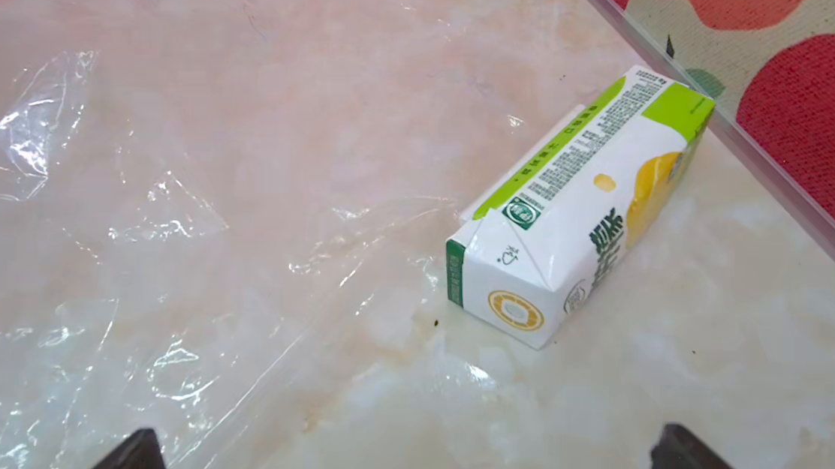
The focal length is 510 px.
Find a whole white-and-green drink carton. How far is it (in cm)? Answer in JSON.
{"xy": [584, 211], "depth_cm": 20.2}
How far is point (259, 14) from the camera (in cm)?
42.8
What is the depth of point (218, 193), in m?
0.288
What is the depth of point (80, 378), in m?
0.218
